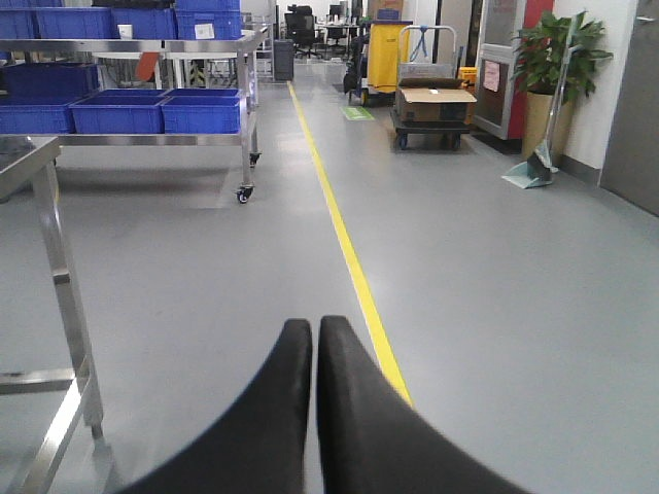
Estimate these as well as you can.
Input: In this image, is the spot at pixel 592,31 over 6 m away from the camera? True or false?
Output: False.
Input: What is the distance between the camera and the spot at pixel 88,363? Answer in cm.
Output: 117.0 cm.
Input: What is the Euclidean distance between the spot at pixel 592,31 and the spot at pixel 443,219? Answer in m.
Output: 1.650 m.
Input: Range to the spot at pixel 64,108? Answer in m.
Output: 2.791 m.
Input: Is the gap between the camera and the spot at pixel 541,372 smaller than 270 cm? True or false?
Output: True.
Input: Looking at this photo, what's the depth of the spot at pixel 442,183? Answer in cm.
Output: 336.0 cm.
